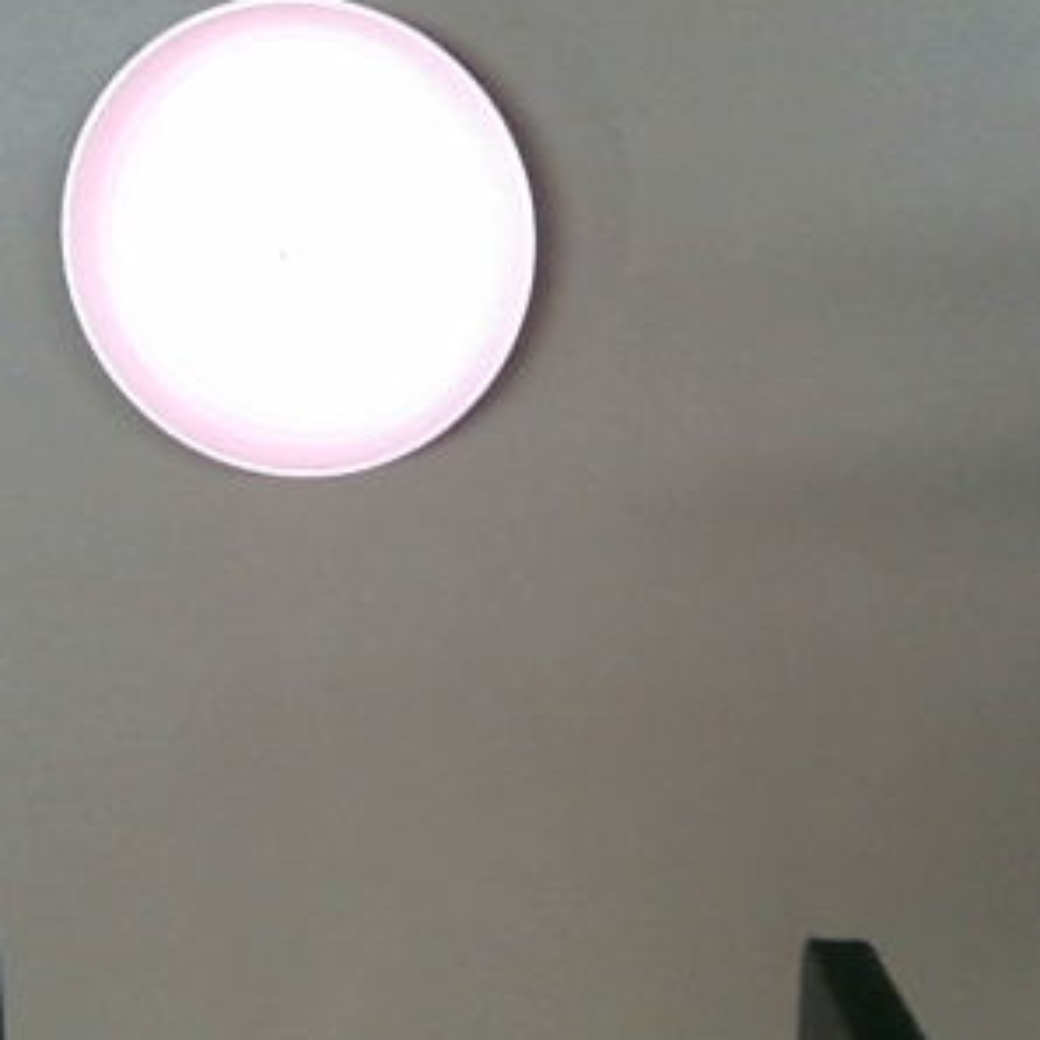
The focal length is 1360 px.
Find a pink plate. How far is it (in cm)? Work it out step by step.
Position in the image: (302, 236)
Edge pixels: (127, 64), (471, 408)
Span in the image = √((471 − 127)² + (408 − 64)²) = 486 px
Actual span ≈ 20.1 cm
Distance from the camera = focal length × actual span / span in the image = 1360 × 20.1 / 486 = 56.2 cm
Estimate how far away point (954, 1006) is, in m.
0.678
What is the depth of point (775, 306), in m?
0.592
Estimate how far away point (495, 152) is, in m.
0.562
